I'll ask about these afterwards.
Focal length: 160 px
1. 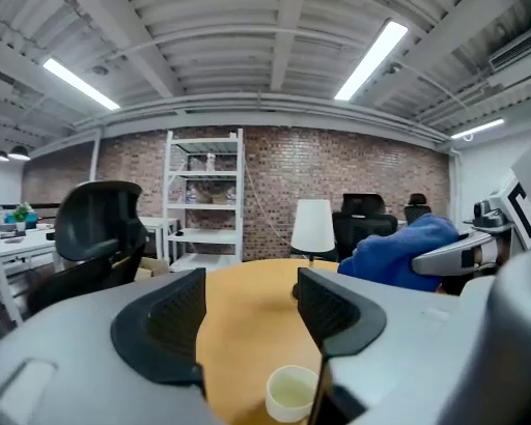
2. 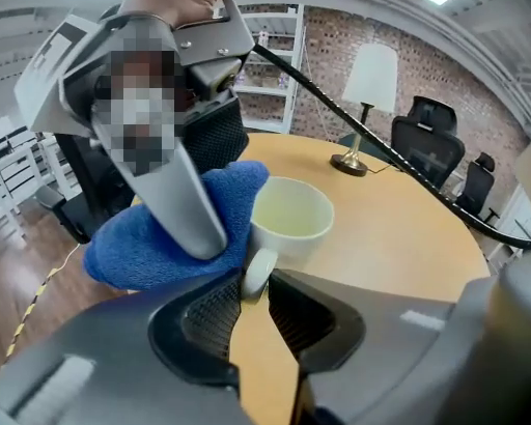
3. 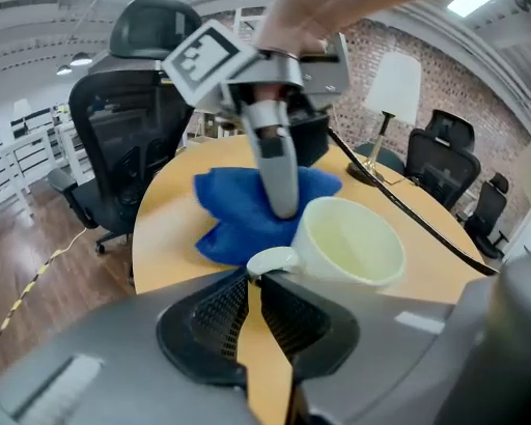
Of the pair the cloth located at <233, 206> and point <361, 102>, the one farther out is point <361, 102>.
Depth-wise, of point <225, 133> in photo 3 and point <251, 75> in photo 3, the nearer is point <251, 75> in photo 3.
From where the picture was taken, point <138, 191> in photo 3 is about 0.54 meters away.
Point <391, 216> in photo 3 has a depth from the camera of 0.32 meters.
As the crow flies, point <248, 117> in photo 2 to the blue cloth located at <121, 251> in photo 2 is 2.40 meters.
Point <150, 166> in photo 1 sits 2.20 meters from the camera.
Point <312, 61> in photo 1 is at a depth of 1.40 meters.
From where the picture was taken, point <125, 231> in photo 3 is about 0.53 meters away.
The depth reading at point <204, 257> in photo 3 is 0.17 meters.
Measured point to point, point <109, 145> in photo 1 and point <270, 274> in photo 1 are 3.68 meters apart.
